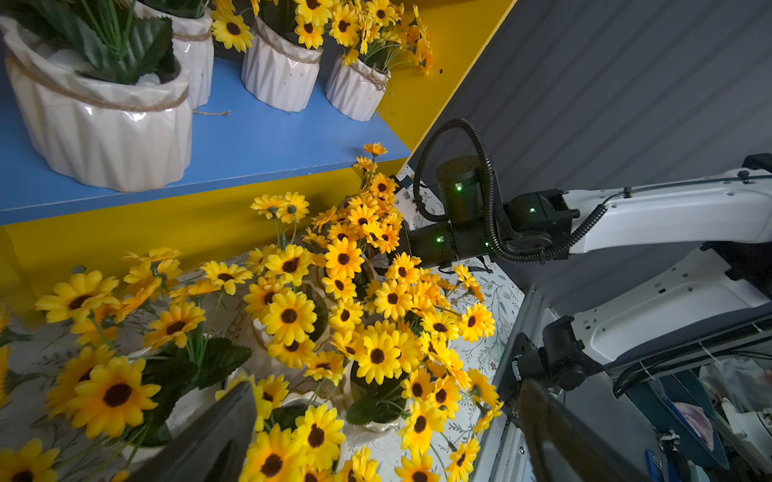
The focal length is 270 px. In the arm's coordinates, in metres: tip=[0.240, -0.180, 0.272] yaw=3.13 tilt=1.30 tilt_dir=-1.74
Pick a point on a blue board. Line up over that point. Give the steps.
Blue board: at (261, 144)
Where the gripper would land: (288, 456)
Offset right in the image ≈ -0.103 m
Offset up in the image ≈ 0.264 m
Image right, in the arm's axes = (cos(yaw), sin(yaw)) = (cos(3.13), sin(3.13)) = (-1.000, 0.012)
Image up, in the arm's axes = (-sin(yaw), cos(yaw)) = (-0.012, -1.000)
Move = offset right × image right + offset up × image up = -0.103 × (-1.000, 0.012) + 0.264 × (-0.012, -1.000) = (0.100, -0.265) m
Goal = tip + move = (0.240, -0.180) + (0.100, -0.265) = (0.340, -0.445) m
Length of the move = √(0.100² + (-0.265)²) = 0.283 m
Lined up already (within 0.02 m)? 0.283 ≥ 0.02, so no
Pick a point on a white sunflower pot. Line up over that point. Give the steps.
White sunflower pot: at (280, 67)
Where the gripper would land: (288, 456)
Offset right in the image ≈ -0.117 m
Offset up in the image ≈ 0.346 m
Image right, in the arm's axes = (cos(yaw), sin(yaw)) = (cos(3.13), sin(3.13)) = (-1.000, 0.012)
Image up, in the arm's axes = (-sin(yaw), cos(yaw)) = (-0.012, -1.000)
Move = offset right × image right + offset up × image up = -0.117 × (-1.000, 0.012) + 0.346 × (-0.012, -1.000) = (0.113, -0.347) m
Goal = tip + move = (0.240, -0.180) + (0.113, -0.347) = (0.353, -0.527) m
Length of the move = √(0.113² + (-0.347)²) = 0.365 m
Lined up already (within 0.02 m)? 0.365 ≥ 0.02, so no
